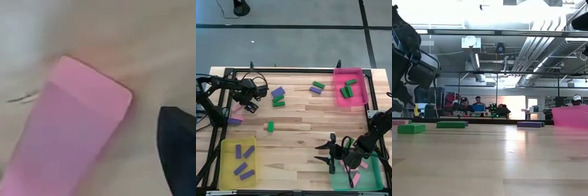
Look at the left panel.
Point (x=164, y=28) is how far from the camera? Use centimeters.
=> 9.9 centimeters
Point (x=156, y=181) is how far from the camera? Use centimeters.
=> 13.3 centimeters
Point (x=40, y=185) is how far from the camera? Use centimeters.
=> 13.3 centimeters
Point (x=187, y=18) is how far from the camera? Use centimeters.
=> 9.6 centimeters
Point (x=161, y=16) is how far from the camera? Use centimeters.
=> 9.7 centimeters
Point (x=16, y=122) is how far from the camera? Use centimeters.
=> 13.9 centimeters
